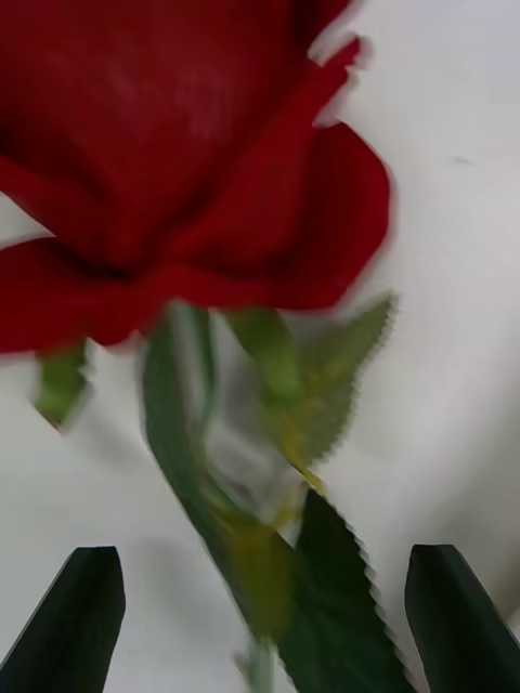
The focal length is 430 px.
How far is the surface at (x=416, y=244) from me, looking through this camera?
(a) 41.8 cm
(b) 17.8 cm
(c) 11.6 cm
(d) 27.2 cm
(c)
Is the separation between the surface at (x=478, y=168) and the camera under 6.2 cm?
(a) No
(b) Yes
(a)
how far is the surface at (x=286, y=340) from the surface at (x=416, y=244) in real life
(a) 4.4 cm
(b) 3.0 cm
(a)
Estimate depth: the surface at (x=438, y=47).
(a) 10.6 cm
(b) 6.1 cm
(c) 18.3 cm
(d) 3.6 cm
(a)
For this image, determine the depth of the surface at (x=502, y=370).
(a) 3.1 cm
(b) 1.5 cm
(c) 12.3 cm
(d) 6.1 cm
(c)
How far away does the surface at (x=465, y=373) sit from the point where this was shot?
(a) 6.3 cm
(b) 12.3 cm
(b)
